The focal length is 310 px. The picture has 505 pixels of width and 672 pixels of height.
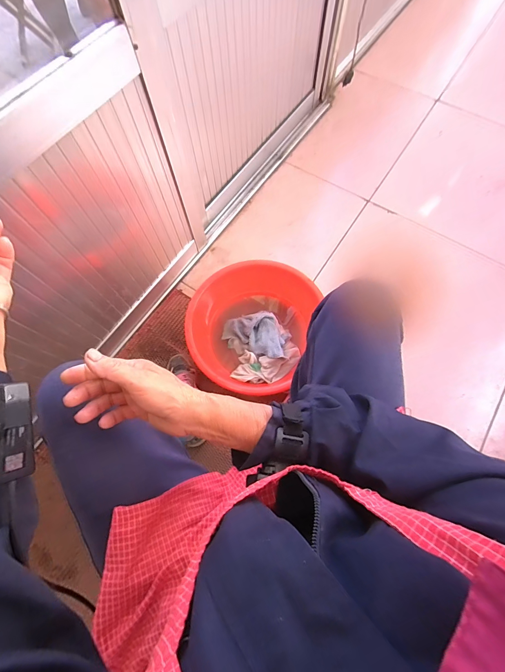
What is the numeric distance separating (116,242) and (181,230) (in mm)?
215

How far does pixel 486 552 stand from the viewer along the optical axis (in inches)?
6.50

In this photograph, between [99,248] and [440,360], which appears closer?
[99,248]

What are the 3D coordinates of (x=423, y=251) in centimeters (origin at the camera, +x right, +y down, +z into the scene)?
(53.9, -26.7, 95.4)

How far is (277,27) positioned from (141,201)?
1.980 feet

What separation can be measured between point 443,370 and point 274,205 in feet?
2.388

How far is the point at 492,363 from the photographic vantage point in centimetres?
83.8

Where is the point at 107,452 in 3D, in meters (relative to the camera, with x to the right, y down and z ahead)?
(-0.171, 0.138, 0.368)

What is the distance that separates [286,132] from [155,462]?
3.801 feet

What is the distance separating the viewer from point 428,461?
0.263 m

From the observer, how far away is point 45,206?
1.658 ft

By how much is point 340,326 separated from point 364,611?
346 millimetres

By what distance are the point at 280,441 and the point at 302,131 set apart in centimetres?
120.3

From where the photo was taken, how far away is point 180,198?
76.4 centimetres

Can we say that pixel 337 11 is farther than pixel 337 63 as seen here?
No

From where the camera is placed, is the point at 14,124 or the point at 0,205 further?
the point at 0,205

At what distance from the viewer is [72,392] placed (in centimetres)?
31.9

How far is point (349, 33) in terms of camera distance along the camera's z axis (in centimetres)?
102.5

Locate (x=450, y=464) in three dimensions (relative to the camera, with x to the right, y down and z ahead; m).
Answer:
(0.163, 0.106, 0.251)

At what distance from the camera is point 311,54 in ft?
3.281

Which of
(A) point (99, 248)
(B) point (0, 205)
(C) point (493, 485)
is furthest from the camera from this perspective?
(A) point (99, 248)

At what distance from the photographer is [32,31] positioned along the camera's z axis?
1.550 metres

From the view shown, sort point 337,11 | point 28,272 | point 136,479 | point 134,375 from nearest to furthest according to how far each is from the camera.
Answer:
1. point 134,375
2. point 136,479
3. point 28,272
4. point 337,11
